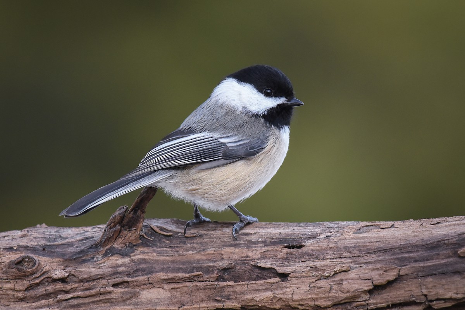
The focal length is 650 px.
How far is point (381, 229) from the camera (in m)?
0.264
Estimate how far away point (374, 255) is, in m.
0.252
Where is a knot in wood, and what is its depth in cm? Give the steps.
Position in the image: (24, 265)
Endpoints: (9, 266), (39, 264)
Size in the image = √((39 − 9)² + (266 − 264)²) = 30 px
Actual size ≈ 1.2 cm
Depth = focal length × actual size / size in the image = 650 × 1.2 / 30 = 26.0 cm
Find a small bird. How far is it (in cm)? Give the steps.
Position in the image: (216, 148)
Endpoints: (65, 216), (293, 98)
Size in the image = √((293 − 65)² + (216 − 98)²) = 257 px
Actual size ≈ 12.0 cm
Depth = focal length × actual size / size in the image = 650 × 12.0 / 257 = 30.4 cm
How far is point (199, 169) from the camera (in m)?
0.294
